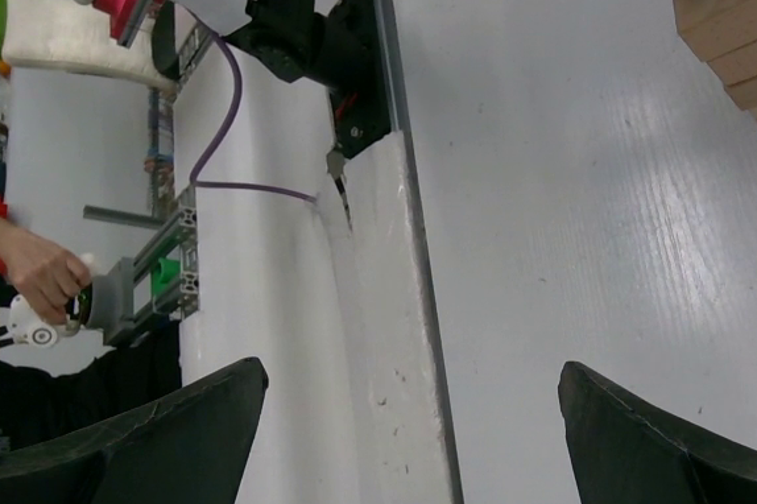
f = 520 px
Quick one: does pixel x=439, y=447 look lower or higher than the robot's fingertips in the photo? lower
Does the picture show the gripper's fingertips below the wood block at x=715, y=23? yes
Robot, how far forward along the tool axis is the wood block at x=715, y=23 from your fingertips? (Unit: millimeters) 135 mm
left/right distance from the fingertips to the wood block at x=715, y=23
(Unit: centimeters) 11.7 cm to the right
